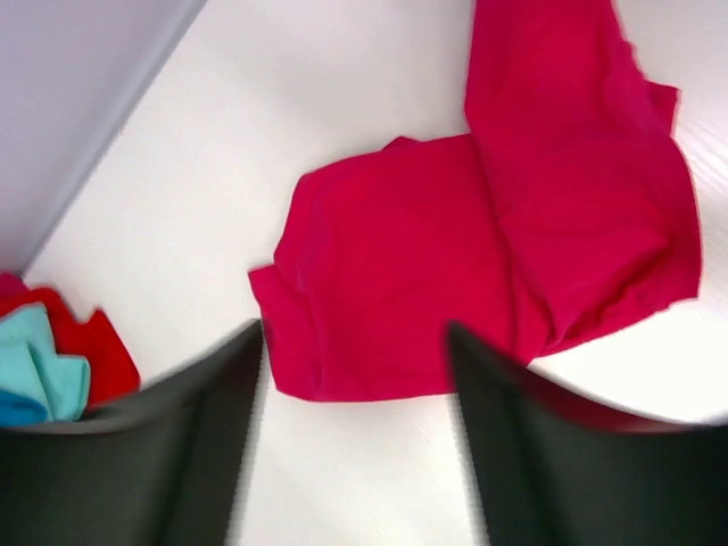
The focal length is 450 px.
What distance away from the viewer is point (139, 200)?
486mm

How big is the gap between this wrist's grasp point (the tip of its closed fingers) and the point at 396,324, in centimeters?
22.4

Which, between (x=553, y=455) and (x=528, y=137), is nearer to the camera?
(x=553, y=455)

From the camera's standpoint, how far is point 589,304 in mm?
322

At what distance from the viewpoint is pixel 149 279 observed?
483 millimetres

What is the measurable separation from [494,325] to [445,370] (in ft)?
0.187

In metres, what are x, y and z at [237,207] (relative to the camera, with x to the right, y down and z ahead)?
(-0.126, -0.067, 0.441)

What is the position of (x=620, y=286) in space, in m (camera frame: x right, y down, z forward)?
(0.184, 0.008, 0.320)

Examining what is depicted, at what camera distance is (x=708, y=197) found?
1.005 ft

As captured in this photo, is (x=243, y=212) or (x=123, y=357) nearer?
(x=243, y=212)

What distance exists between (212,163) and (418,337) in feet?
0.889

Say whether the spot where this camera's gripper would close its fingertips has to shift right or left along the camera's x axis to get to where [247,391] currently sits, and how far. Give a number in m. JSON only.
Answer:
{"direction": "left", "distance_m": 0.029}

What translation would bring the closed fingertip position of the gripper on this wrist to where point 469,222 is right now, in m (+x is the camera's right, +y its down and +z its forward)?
(0.083, -0.059, 0.191)

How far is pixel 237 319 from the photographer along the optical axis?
44.3cm

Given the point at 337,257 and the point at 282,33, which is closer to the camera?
the point at 337,257

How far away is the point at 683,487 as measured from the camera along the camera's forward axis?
4.5 centimetres

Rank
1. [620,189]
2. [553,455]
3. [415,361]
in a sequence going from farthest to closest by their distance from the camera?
[415,361] > [620,189] > [553,455]

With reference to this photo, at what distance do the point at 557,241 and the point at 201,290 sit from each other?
0.339 m

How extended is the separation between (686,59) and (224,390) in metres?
0.375

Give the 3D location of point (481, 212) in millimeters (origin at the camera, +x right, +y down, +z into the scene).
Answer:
(88, -48, 337)

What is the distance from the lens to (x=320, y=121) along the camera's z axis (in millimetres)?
407

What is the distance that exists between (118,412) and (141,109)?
500mm

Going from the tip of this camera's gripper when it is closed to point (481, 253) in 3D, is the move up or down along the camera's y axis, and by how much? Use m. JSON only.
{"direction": "up", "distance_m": 0.035}

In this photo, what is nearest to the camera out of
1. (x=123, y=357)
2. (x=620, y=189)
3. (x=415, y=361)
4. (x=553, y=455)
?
(x=553, y=455)

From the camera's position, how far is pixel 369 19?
0.388 m

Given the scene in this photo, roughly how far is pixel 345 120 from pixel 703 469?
39.2 cm

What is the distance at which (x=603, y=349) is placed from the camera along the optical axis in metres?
0.331
